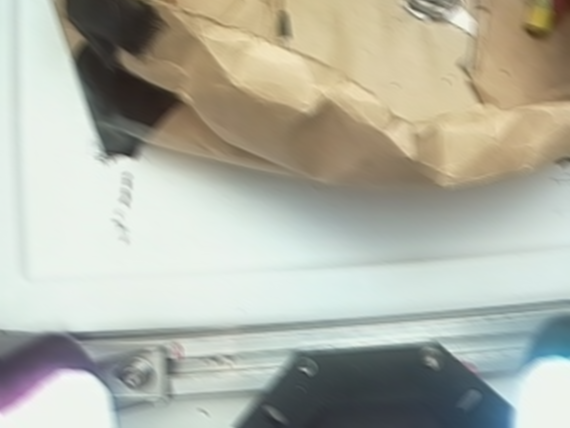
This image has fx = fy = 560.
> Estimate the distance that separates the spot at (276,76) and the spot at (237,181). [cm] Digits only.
12.5
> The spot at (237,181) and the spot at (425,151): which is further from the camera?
spot at (237,181)
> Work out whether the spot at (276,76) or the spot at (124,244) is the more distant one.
spot at (124,244)
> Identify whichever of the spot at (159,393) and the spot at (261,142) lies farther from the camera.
spot at (159,393)
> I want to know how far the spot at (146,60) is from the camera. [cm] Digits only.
18.6
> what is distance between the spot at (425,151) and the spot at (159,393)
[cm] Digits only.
19.8
